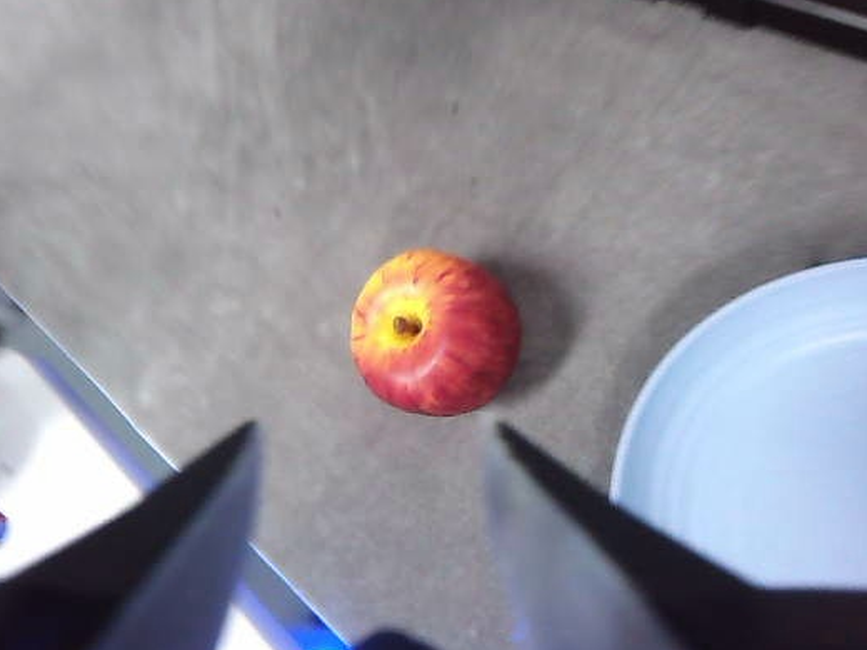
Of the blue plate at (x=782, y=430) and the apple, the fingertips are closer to the apple.
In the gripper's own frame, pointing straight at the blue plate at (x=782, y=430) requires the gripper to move down.
